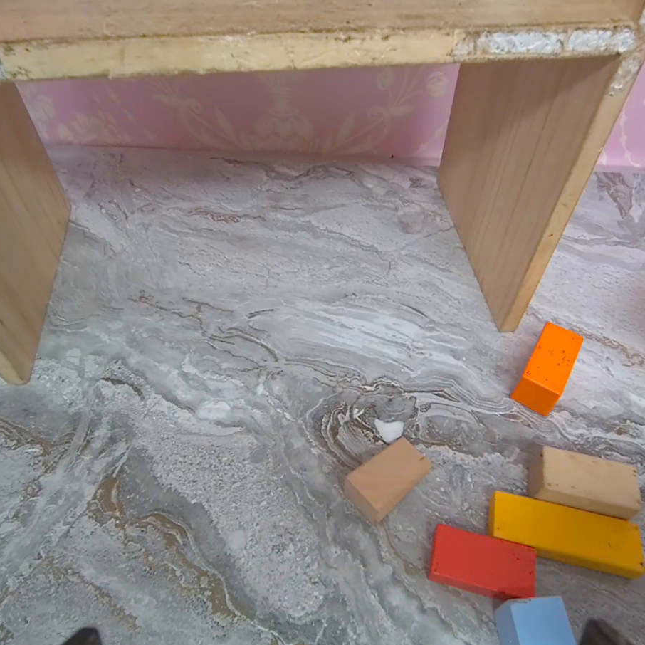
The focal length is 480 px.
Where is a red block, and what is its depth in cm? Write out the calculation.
Position in the image: (479, 564)
Endpoints: (433, 551), (535, 578)
Size in the image = sqrt((535 - 433)^2 + (578 - 551)^2) = 106 px
True size: about 6.1 cm
Distance = focal length * true size / size in the image = 480 * 6.1 / 106 = 27.6 cm
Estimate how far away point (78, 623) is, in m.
0.273
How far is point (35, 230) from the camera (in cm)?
39.4
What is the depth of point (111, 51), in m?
0.203
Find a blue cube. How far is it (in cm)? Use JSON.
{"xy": [531, 620], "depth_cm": 25.6}
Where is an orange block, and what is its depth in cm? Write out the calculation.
Position in the image: (545, 376)
Endpoints: (530, 408), (568, 330)
Size in the image = sqrt((568 - 530)^2 + (408 - 330)^2) = 87 px
True size: about 6.4 cm
Distance = focal length * true size / size in the image = 480 * 6.4 / 87 = 35.3 cm
